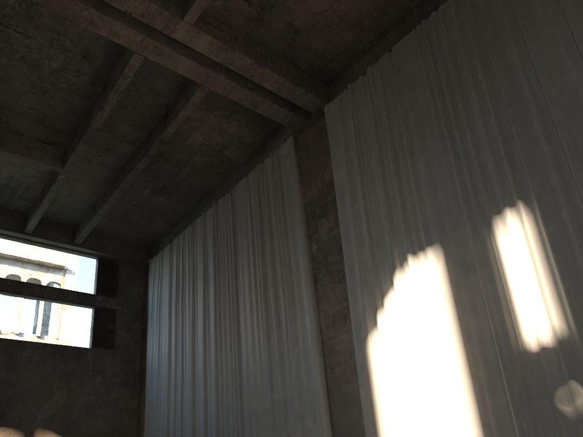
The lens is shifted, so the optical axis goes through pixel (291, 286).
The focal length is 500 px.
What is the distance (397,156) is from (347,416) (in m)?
4.73

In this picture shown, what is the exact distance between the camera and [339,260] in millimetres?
9840

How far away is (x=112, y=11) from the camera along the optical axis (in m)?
8.79

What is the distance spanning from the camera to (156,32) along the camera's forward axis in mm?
9310

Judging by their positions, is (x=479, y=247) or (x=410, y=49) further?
(x=410, y=49)

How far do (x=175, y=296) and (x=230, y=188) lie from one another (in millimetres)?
3627

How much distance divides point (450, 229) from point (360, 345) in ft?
8.22

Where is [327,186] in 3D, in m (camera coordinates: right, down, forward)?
(0.75, -2.10, 10.59)

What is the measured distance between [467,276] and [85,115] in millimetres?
9244

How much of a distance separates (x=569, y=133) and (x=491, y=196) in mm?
1257

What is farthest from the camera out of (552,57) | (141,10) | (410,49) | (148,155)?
(148,155)

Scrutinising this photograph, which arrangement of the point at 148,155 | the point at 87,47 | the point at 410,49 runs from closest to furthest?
the point at 410,49 → the point at 87,47 → the point at 148,155

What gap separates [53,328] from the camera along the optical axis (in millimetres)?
40049

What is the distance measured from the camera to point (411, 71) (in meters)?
9.07

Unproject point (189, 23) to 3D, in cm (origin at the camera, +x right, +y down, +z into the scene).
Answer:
(-182, -468, 890)

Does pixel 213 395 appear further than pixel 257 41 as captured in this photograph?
Yes

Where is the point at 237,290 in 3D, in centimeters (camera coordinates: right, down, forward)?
(-132, 11, 1231)

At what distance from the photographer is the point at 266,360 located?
10.7 meters

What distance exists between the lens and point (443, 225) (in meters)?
7.89

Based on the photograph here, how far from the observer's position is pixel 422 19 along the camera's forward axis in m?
9.35

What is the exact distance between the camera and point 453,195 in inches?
308

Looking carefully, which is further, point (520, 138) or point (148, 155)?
point (148, 155)

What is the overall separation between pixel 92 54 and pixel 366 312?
744 cm
